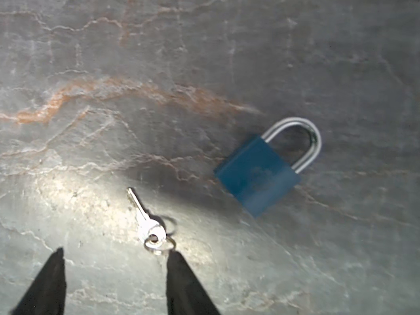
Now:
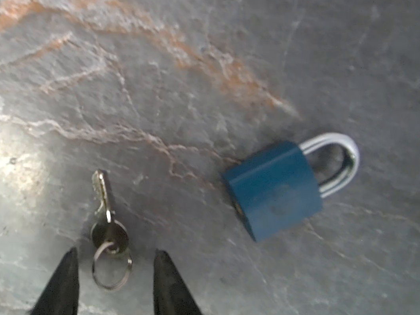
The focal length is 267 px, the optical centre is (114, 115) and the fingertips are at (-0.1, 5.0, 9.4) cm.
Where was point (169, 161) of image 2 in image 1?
[174, 170]
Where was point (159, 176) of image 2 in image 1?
[170, 183]
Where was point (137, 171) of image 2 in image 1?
[154, 182]
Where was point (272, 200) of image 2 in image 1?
[252, 182]
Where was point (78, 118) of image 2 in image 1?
[106, 156]
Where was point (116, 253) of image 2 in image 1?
[157, 247]
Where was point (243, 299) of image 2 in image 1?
[275, 272]
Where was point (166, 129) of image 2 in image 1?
[164, 149]
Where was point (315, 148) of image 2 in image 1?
[275, 134]
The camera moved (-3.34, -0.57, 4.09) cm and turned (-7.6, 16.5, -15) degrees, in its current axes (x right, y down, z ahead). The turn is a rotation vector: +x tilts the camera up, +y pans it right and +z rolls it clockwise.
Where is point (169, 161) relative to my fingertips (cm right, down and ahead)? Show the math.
Same point in image 1: (174, 170)
Lens distortion: small
With the camera's turn undone = (174, 170) rotated by (7.6, -16.5, 15) degrees = (85, 137)
Parallax in x = 85 - 169 = -84 px
Pixels from centre = 85 - 114 = -29 px
Depth = (focal length · move right - pixels from centre · move ahead) / parallax = (267 · (-3.34) - (-29) · 4.09) / (-84) = (-891.78 - (-118.61)) / (-84) = -773.17 / (-84) = 9.2 cm
Right of the camera = (x - centre x) · depth / focal length = (169 - 114) · 9.2 / 267 = 1.9 cm
Down from the camera = (y - centre y) · depth / focal length = (161 - 115) · 9.2 / 267 = 1.6 cm
From the fingertips = (right, down, depth) - fingertips = (1.9, 1.6, 9.2) - (-0.1, 5.0, 9.4) = (2.0, -3.4, -0.2) cm
Would closing now pinch that exact spot? no
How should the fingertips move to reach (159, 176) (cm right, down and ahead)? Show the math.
Same point in image 1: (170, 183)
Lens distortion: small
With the camera's turn undone = (170, 183) rotated by (7.6, -16.5, 15) degrees = (78, 148)
Parallax in x = 78 - 159 = -81 px
Pixels from centre = 78 - 114 = -36 px
Depth = (focal length · move right - pixels from centre · move ahead) / parallax = (267 · (-3.34) - (-36) · 4.09) / (-81) = (-891.78 - (-147.24)) / (-81) = -744.54 / (-81) = 9.2 cm
Right of the camera = (x - centre x) · depth / focal length = (159 - 114) · 9.2 / 267 = 1.6 cm
Down from the camera = (y - centre y) · depth / focal length = (176 - 115) · 9.2 / 267 = 2.1 cm
From the fingertips = (right, down, depth) - fingertips = (1.6, 2.1, 9.2) - (-0.1, 5.0, 9.4) = (1.7, -2.9, -0.2) cm
Would closing now pinch that exact spot? no
